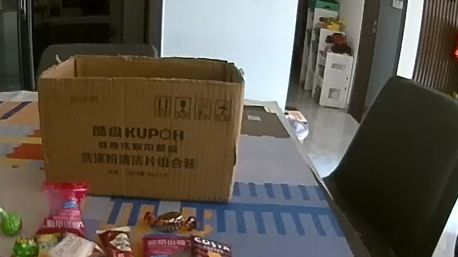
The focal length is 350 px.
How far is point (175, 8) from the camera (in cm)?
153.2
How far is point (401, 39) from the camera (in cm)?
204.4
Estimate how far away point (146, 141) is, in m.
0.379
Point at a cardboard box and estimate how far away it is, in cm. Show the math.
Position in the image: (140, 129)
Opposite edges: (39, 121), (239, 132)
Span in the image = √((239 - 39)² + (132 - 121)²) = 200 px
Physical span ≈ 22.2 cm
Depth = focal length × physical span / span in the image = 350 × 22.2 / 200 = 38.9 cm
